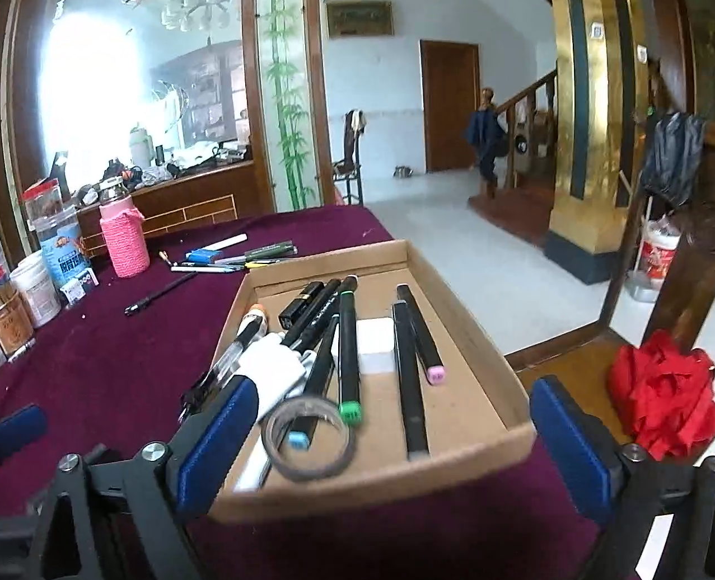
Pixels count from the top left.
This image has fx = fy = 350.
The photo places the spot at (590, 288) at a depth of 171 cm.
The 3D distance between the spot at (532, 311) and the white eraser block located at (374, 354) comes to 161 cm.
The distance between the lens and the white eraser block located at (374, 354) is 26 cm.
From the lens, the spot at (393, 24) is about 368 cm away.
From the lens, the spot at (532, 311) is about 161 cm away.
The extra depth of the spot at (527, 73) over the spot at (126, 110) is 305 cm.
